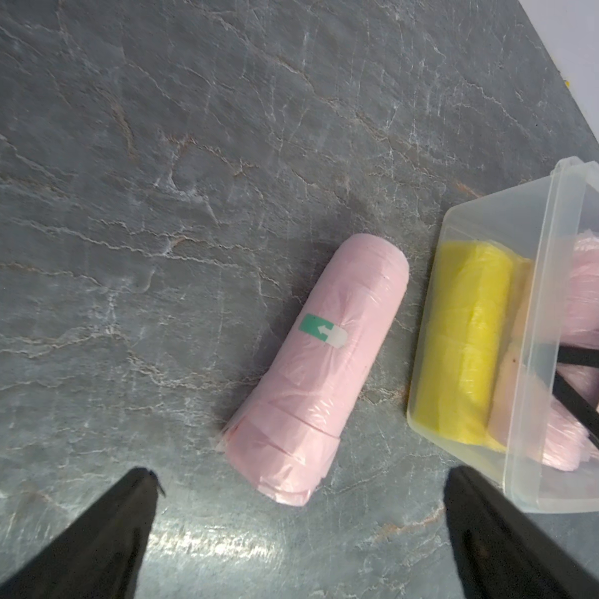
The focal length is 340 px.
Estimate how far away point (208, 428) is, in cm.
18.8
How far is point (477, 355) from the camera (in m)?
0.229
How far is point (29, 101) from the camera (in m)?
0.145
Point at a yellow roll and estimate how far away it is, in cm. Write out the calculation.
Pixel: (465, 342)
Opposite edges: (455, 440), (479, 242)
Size in the image = √((479 - 455)² + (440 - 242)²) = 199 px
True size ≈ 12.9 cm
Depth = focal length · true size / size in the image = 340 · 12.9 / 199 = 22.0 cm
